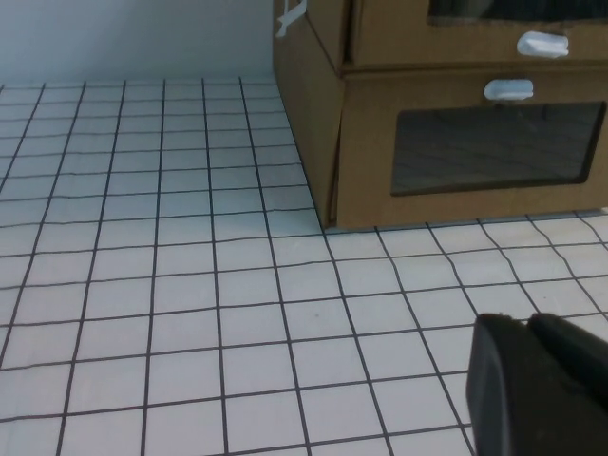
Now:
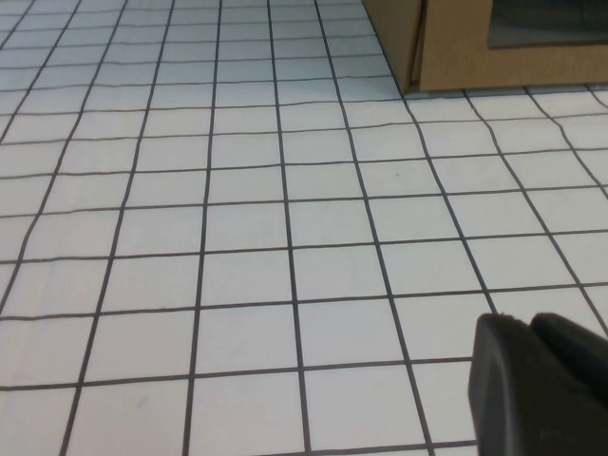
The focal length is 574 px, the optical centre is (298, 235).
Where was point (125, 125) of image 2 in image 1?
[75, 268]
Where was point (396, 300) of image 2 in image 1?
[313, 447]
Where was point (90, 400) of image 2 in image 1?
out of view
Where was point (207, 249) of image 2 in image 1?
[150, 402]
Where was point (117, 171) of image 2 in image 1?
[68, 320]
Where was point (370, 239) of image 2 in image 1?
[292, 385]
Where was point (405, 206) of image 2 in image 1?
[322, 349]
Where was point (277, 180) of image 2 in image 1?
[213, 324]
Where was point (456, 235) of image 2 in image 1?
[364, 378]
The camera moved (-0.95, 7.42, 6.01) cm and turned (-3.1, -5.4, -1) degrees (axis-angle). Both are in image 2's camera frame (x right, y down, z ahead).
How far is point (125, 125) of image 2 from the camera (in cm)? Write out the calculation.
Same point in image 1: (75, 268)
Lens distortion: small
With the camera's turn undone = (75, 268) rotated by (3.1, 5.4, 1) degrees = (135, 233)
Parallax in y = 233 − 125 = 108 px
Pixels from centre = 233 − 235 = -2 px
Depth = (focal length × move down − pixels from centre × move ahead) / parallax = (574 × 7.42 − (-2) × 6.01) / 108 = (4259.08 − (-12.02)) / 108 = 4271.1 / 108 = 39.5 cm
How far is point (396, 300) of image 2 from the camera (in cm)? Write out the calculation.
Same point in image 1: (313, 447)
Lens distortion: small
With the camera's turn undone = (313, 447) rotated by (3.1, 5.4, 1) degrees = (363, 414)
Parallax in y = 414 − 300 = 114 px
Pixels from centre = 414 − 235 = 179 px
Depth = (focal length × move down − pixels from centre × move ahead) / parallax = (574 × 7.42 − 179 × 6.01) / 114 = (4259.08 − 1075.79) / 114 = 3183.29 / 114 = 27.9 cm
